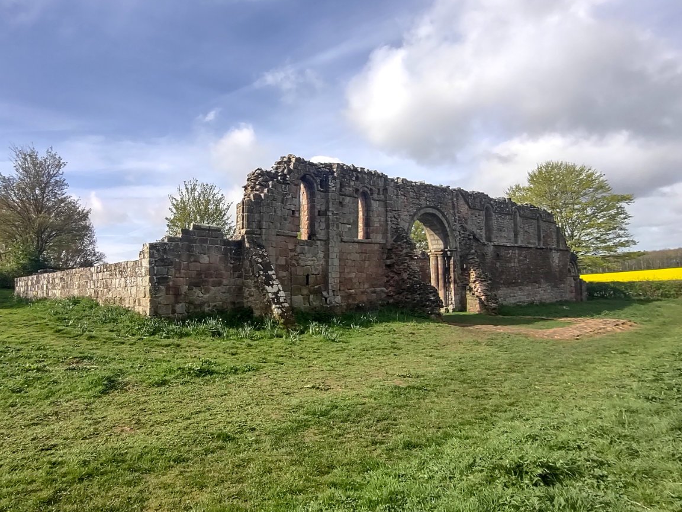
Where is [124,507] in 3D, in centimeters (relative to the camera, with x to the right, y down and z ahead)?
(-170, 197, 348)

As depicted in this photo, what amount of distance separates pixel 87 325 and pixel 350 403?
299 inches

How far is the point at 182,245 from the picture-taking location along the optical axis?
11.7 metres

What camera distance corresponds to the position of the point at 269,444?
4.61 meters

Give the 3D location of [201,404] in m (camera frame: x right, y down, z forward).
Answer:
(-1.82, 1.94, 5.81)

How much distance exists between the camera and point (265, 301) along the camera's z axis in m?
12.0

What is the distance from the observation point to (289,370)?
7.86m

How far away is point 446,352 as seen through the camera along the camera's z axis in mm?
9957

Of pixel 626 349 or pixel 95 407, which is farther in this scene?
pixel 626 349

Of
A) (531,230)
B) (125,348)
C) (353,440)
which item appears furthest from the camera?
(531,230)

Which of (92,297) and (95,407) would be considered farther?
(92,297)

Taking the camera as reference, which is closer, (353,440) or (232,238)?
(353,440)

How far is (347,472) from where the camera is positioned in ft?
13.5

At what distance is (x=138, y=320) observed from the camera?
1052 cm

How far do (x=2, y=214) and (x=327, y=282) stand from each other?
71.7 ft

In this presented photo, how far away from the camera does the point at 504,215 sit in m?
25.6

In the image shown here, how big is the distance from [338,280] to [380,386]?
28.6 feet

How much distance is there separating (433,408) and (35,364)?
629 centimetres

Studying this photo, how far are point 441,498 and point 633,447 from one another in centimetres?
252

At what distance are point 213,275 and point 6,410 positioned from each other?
6892 mm

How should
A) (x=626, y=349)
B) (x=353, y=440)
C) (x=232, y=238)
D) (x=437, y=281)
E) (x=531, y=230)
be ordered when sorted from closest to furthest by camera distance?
(x=353, y=440) → (x=626, y=349) → (x=232, y=238) → (x=437, y=281) → (x=531, y=230)

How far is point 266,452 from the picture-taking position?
4.45m

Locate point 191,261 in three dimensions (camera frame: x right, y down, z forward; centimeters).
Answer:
(-395, 14, 1178)
